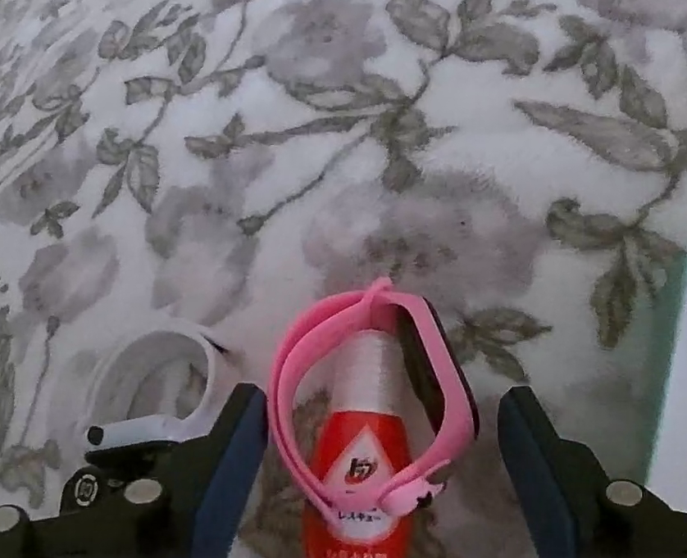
In this picture, how far from the camera is point x=386, y=513? I need it in centimetres. Answer: About 11.0 centimetres.
the depth at point x=384, y=406? I need it in centimetres. Answer: About 12.9 centimetres.
the depth at point x=303, y=200? I need it in centimetres. Answer: About 18.0 centimetres.
Between point x=98, y=2 and point x=384, y=406, what's the distance? I need it in centimetres. Answer: About 38.5 centimetres.
Need to know if point x=459, y=263 is further from the camera than point x=98, y=2. Answer: No.
